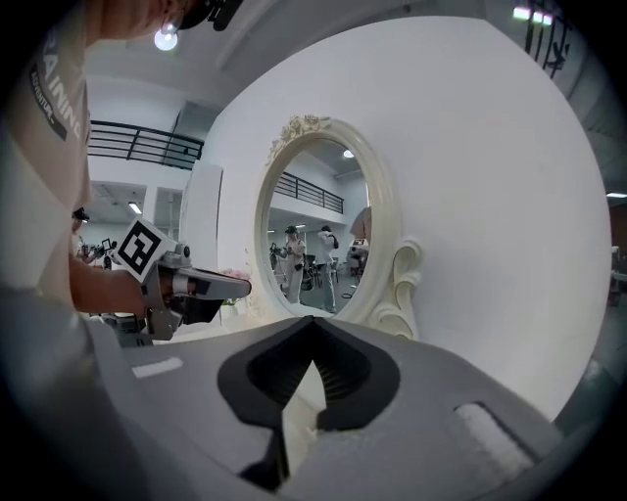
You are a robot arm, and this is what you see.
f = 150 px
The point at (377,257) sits 26.4 cm from the camera.
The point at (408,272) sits 23.5 cm from the camera.
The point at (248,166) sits 70.9 cm from the camera.
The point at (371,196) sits 27.4 cm from the camera.
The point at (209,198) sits 101.0 cm from the camera.
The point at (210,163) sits 99.3 cm from the camera.
